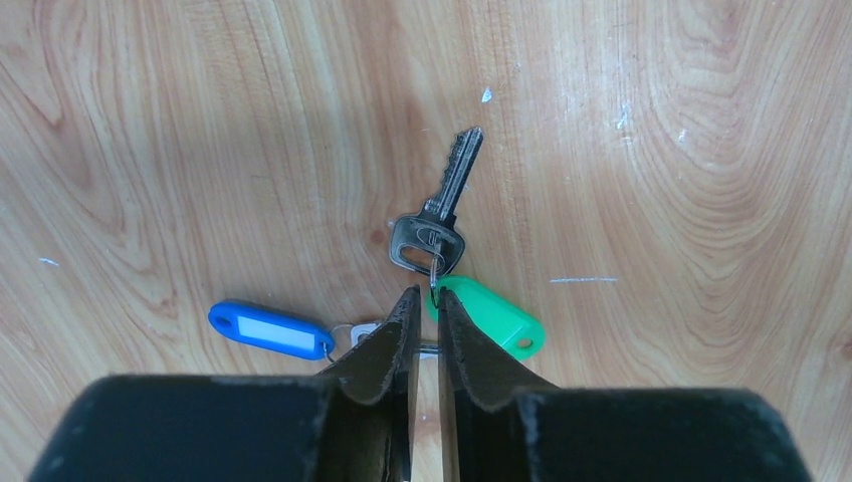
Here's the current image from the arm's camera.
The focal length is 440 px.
[request] To line the green-tagged key at [442, 216] up horizontally with the blue-tagged key at [270, 329] in the image, which way should it slide, right or left?
[reply] left
[request] If the robot must leave behind whichever item appears nearer the bottom of the photo, which of the green-tagged key at [442, 216] or the blue-tagged key at [270, 329] does it take?
[reply] the green-tagged key
[request] Which way should the blue-tagged key at [270, 329] slide to reach the farther side edge of the photo, right or left?
[reply] right
